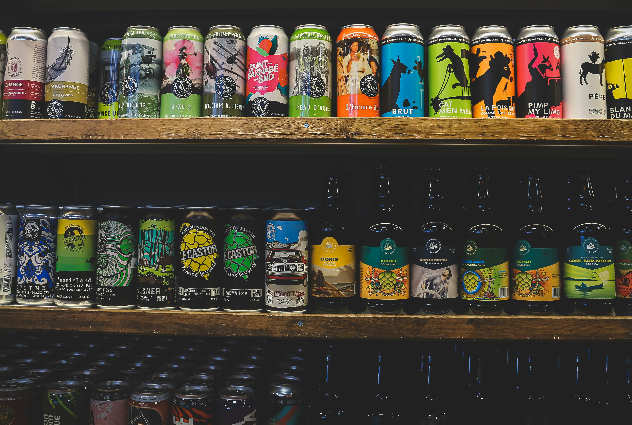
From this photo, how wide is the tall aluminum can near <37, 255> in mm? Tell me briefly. That'd be about 60 mm.
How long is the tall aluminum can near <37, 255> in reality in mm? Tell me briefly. Best guess, 156 mm.
